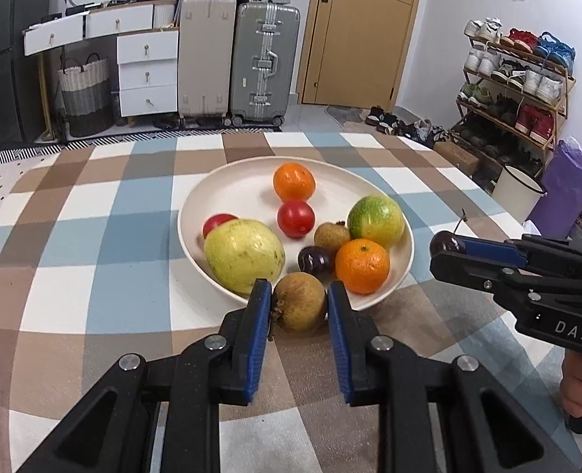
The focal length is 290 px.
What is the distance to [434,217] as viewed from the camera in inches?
14.68

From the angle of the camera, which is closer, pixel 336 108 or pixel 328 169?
pixel 328 169

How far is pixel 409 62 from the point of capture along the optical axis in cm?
241.6

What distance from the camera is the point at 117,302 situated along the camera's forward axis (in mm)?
206

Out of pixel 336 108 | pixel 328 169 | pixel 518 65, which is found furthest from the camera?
pixel 336 108

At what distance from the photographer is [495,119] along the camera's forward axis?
1.409m

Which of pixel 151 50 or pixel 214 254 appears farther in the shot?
pixel 151 50

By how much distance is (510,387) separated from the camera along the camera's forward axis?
0.593 feet

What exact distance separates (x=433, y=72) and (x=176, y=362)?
2.982 m

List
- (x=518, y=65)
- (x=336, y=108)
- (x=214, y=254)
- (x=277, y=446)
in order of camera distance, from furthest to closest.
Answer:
(x=336, y=108) > (x=518, y=65) > (x=214, y=254) > (x=277, y=446)

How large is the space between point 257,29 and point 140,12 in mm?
768

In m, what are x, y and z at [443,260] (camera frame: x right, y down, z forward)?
(0.096, 0.016, 0.162)

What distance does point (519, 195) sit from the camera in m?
1.132

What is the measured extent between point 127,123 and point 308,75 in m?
1.623

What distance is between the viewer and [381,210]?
0.257 m

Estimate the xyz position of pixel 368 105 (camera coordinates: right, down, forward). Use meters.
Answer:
(0.803, -1.359, 2.670)

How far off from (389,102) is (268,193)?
2953 millimetres

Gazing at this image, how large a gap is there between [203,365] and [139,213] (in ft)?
0.899

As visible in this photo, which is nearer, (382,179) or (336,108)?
(382,179)

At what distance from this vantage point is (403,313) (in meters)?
0.243

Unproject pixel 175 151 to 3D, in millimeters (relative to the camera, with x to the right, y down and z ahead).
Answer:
(-181, -129, 403)

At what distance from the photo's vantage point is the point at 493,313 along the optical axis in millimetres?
249

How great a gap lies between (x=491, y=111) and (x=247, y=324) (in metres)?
2.108
